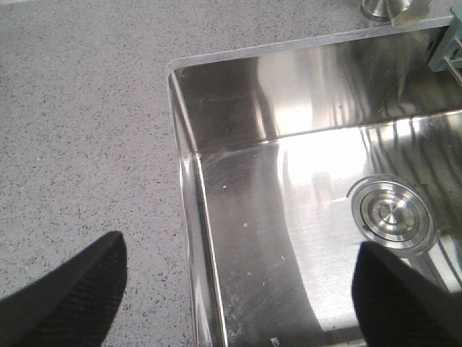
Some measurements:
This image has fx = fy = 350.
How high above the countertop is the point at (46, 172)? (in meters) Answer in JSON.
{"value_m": 0.000}
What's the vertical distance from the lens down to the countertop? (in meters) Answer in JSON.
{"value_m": 0.307}
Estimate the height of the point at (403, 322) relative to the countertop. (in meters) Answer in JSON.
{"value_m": 0.212}
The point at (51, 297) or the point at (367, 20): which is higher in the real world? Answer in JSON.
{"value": "point at (51, 297)"}
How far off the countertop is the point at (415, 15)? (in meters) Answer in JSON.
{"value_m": 0.043}
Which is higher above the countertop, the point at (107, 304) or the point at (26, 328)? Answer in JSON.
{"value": "point at (26, 328)"}
